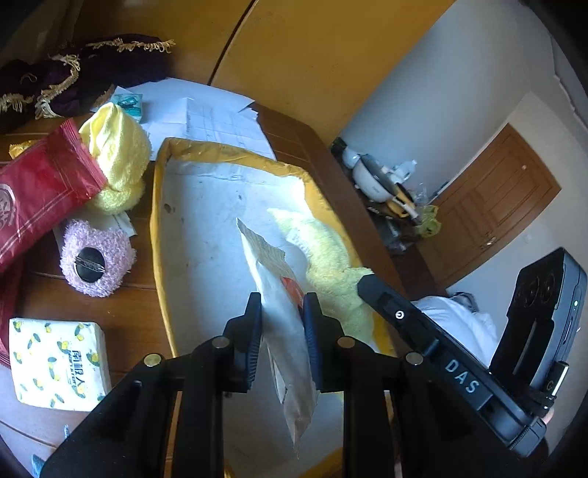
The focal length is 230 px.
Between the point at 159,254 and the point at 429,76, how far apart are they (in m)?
1.829

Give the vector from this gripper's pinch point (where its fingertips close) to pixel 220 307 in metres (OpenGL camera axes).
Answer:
(-0.048, -0.017, -0.036)

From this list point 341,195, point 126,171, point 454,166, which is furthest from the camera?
point 454,166

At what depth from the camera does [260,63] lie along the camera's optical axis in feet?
1.349

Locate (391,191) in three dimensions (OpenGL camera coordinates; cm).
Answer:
(57.8, 26.4, -108.6)

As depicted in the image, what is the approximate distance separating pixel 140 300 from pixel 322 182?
0.346 m

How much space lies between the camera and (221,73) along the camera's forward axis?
1.348 feet

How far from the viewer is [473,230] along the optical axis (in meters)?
1.932

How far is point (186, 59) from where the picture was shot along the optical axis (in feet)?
1.174

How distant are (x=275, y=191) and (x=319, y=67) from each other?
428mm

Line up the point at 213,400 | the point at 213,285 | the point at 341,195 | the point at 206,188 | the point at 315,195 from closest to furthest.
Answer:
the point at 213,400 → the point at 213,285 → the point at 206,188 → the point at 315,195 → the point at 341,195

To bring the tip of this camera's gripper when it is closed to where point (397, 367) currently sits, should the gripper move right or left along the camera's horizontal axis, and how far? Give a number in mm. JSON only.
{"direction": "right", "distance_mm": 43}

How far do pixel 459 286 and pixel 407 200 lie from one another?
5.791ft

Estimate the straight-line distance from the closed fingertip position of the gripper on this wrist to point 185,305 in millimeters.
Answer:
75

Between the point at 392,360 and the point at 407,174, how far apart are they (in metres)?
1.740

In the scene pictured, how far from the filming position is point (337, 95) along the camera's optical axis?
0.536 m

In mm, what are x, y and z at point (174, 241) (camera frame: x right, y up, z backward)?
(-90, -1, -174)

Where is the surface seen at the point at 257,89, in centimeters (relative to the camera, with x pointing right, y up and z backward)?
(-6.3, 37.6, -47.2)

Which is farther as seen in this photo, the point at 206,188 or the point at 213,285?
the point at 206,188

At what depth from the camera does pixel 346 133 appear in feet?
4.453

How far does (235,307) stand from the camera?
6.85 inches

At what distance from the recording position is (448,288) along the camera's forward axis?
2173 mm

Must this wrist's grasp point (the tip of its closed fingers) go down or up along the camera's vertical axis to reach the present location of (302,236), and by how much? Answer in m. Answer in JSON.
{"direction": "up", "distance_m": 0.038}

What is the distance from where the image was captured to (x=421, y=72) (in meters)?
0.986

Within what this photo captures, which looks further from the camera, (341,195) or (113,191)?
(341,195)

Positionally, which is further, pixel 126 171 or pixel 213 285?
pixel 213 285

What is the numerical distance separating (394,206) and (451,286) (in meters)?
1.824
